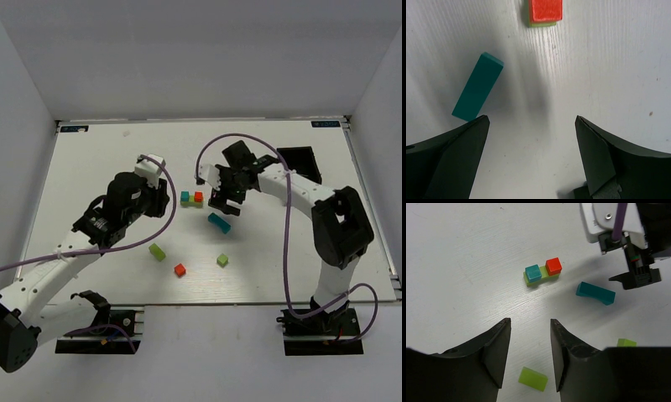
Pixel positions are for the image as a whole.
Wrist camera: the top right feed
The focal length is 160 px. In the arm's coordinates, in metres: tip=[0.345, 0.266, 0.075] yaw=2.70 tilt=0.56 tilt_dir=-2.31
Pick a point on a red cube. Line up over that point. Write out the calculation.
Red cube: pixel (545, 10)
Spot straight below the gripper: (524, 98)
Gap right in the picture ~ 0.013 m
Gap up in the picture ~ 0.091 m
Picture right, in the arm's axes = (cos(yaw), sin(yaw)) = (cos(2.70), sin(2.70)) = (-0.904, 0.427)
Picture up, in the arm's axes = (-sin(yaw), cos(yaw)) = (-0.427, -0.904)
Move = gap right * picture right + gap up * picture up = 0.013 * (-0.904, 0.427) + 0.091 * (-0.427, -0.904) = (-0.051, -0.077) m
Target = tip + move = (0.345, 0.266) + (-0.051, -0.077) = (0.294, 0.189) m
Distance to move = sqrt((-0.051)**2 + (-0.077)**2) = 0.092 m
Lined up to begin with (within 0.02 m)? 0.092 >= 0.02, so no
